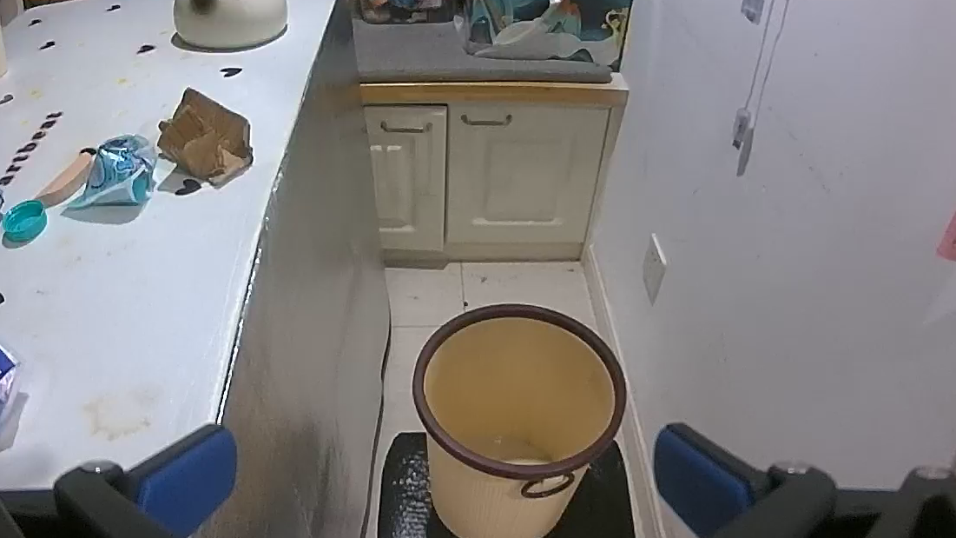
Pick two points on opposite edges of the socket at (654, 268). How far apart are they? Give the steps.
True size ≈ 12.3 cm
Edges: (654, 234), (654, 302)
Size in the image = 302 − 234 = 68 px
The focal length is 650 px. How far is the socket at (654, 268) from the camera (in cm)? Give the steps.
Distance from the camera = focal length × true size / size in the image = 650 × 12.3 / 68 = 117.6 cm
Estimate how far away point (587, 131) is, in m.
1.35
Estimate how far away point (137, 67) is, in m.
0.81
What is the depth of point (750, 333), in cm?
77.2
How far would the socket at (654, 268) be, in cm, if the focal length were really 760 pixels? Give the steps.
Distance from the camera = focal length × true size / size in the image = 760 × 12.3 / 68 = 137.5 cm
